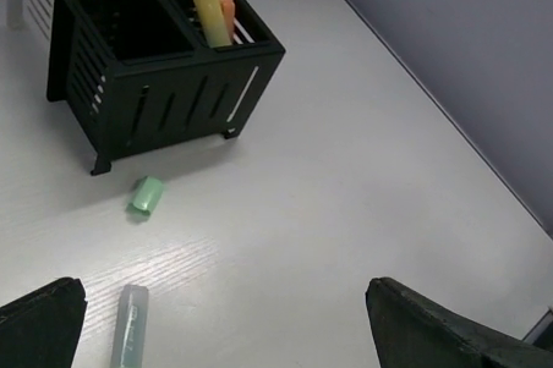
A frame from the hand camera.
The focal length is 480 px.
Laying a cloth over one half of the frame, left or right, which half leaves the small green cap near (148, 193) covered?
left
Would tapping the black organizer near (137, 73) from the right move it closer to the middle of the image?
no
Sweeping your eyes across from the right edge, would the black organizer near (137, 73) be seen before or after the midpoint?
after
From the camera's view, if the gripper moved a little rightward, would the space between it and the small green cap near (148, 193) get larger or smaller?
larger
